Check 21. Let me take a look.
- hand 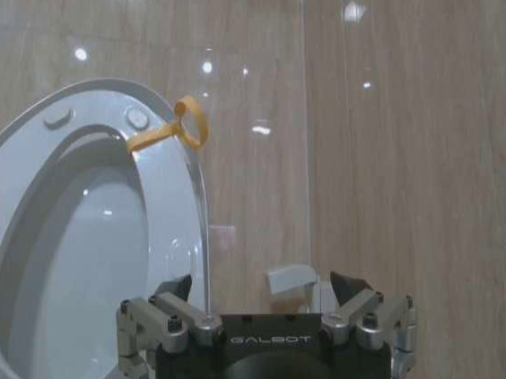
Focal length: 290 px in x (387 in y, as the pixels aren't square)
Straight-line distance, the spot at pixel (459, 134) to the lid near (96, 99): 547 millimetres.
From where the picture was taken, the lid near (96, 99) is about 503 millimetres away.
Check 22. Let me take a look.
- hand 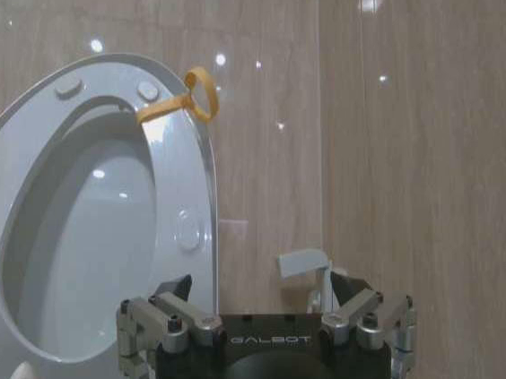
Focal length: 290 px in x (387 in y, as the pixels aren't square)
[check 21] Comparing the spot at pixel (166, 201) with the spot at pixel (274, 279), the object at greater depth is the spot at pixel (274, 279).
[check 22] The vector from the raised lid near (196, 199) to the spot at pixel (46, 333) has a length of 258 millimetres.
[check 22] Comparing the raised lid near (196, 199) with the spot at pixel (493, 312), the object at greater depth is the raised lid near (196, 199).
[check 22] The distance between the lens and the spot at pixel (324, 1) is 871 millimetres.
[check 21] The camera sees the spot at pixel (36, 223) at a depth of 448 millimetres.
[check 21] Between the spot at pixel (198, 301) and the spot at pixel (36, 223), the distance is 278 millimetres.
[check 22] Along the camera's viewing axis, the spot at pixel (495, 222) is 304 millimetres out.
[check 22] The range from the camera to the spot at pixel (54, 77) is 531 millimetres.
